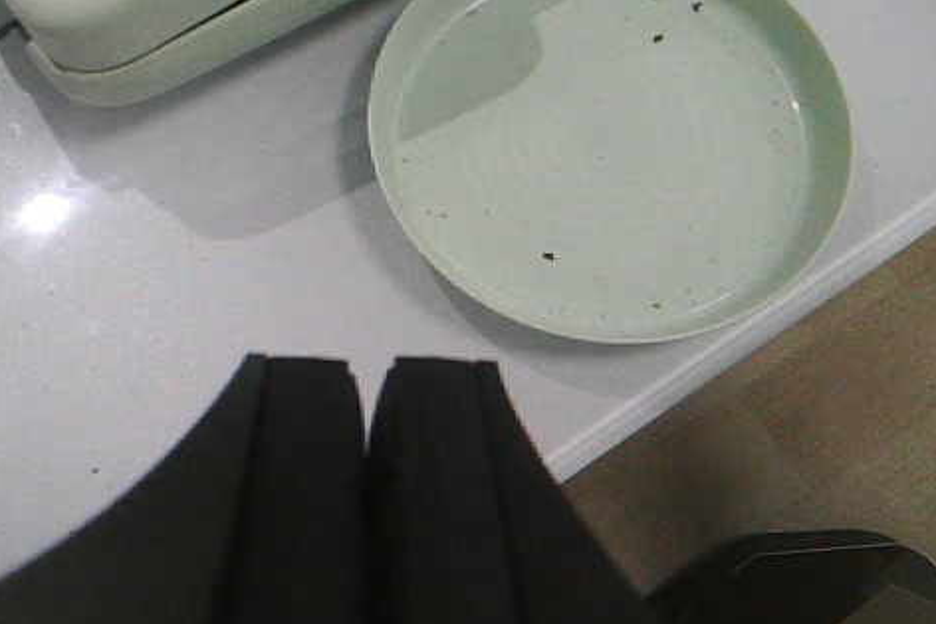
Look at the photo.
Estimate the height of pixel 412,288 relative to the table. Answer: 0.0 inches
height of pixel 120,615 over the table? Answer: 11.2 inches
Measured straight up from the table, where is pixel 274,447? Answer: 10.2 inches
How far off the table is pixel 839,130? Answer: 0.6 inches
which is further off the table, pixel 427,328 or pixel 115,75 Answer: pixel 115,75
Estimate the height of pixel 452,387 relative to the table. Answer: 9.8 inches
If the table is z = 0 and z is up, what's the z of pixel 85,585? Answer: 11.1 inches
